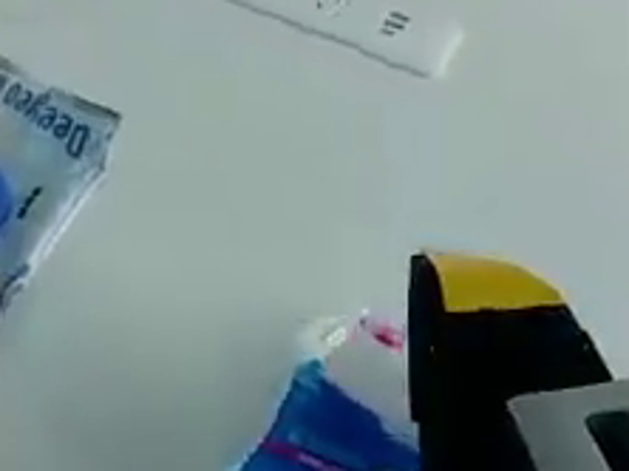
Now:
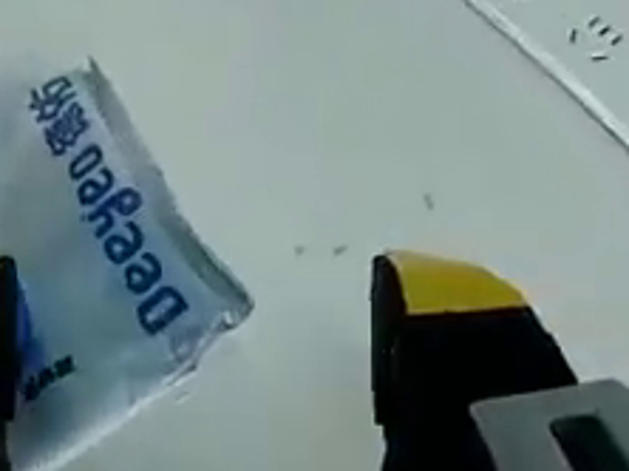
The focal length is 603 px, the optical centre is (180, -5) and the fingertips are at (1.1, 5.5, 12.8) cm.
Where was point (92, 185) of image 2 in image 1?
[20, 102]
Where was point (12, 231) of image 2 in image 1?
out of view
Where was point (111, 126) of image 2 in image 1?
[20, 74]
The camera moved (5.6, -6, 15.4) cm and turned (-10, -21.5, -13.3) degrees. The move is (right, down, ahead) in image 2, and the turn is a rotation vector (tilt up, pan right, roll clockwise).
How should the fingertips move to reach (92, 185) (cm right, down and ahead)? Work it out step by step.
Same point in image 1: (20, 102)
Lens distortion: small
Without the rotation = (20, 102) rotated by (10, 21.5, 13.3) degrees = (242, -18)
Shift in y = -18 - 185 = -203 px
Pixels from centre = -18 - (-5) = -13 px
Depth = (focal length * move down - pixels from centre * move ahead) / shift = (603 * (-6) - (-13) * 15.4) / (-203) = (-3618 - (-200.2)) / (-203) = -3417.8 / (-203) = 16.8 cm
Right of the camera ~ -2.6 cm
Down from the camera ~ 5.5 cm
Offset = (right, down, depth) - fingertips = (-2.6, 5.5, 16.8) - (1.1, 5.5, 12.8) = (-3.7, 0.0, 4.0) cm
Between the fingers? no
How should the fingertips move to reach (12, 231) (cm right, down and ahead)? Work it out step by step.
Same point in image 1: out of view, so can't triangulate
Depth by eye ~ 16.5 cm
Right of the camera ~ -5.0 cm
Down from the camera ~ 7.0 cm
Offset = (right, down, depth) - fingertips = (-5.0, 7.0, 16.5) - (1.1, 5.5, 12.8) = (-6.1, 1.5, 3.7) cm
Between the fingers? no
